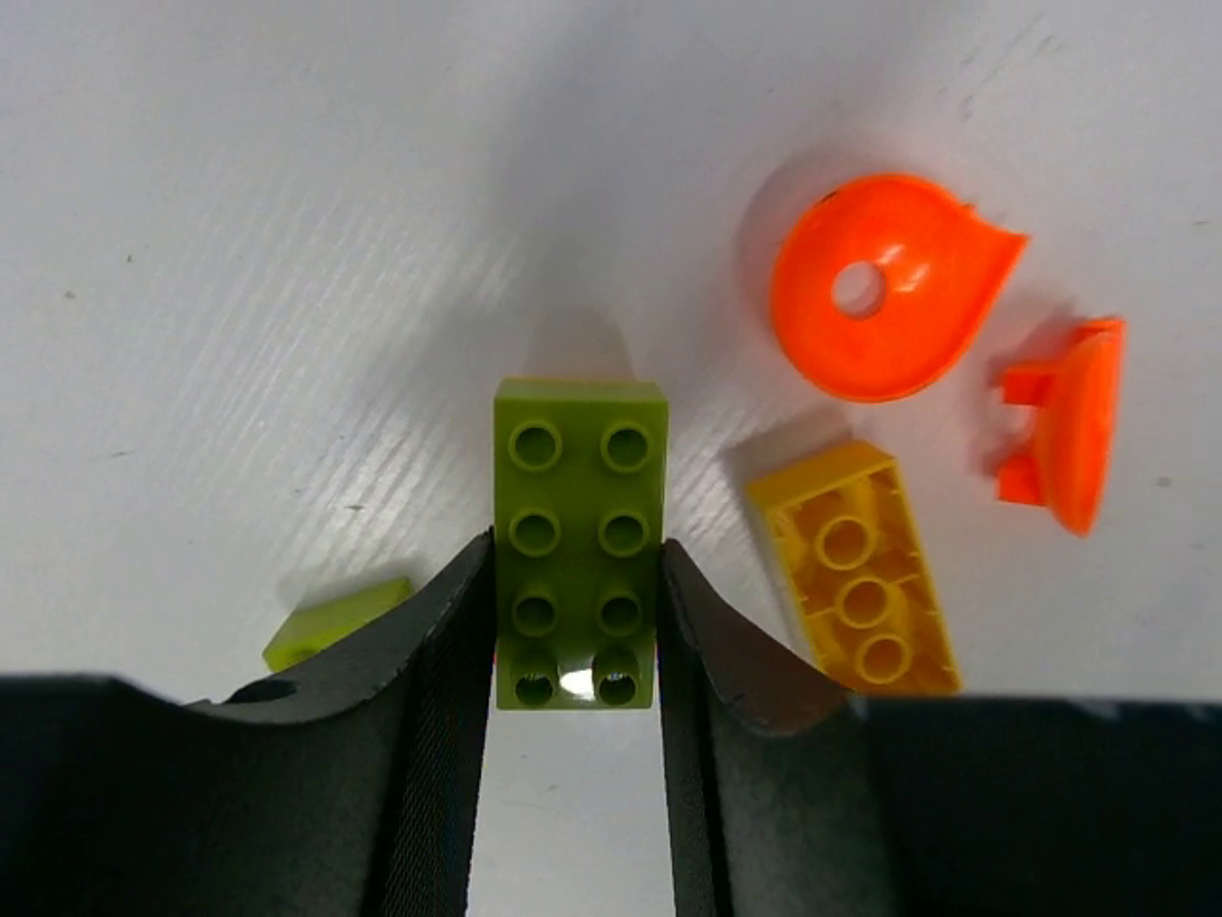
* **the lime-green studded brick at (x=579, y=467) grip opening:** 3.0 centimeters
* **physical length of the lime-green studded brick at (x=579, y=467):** 6.3 centimeters
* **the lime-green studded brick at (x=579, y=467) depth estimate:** 13.6 centimeters
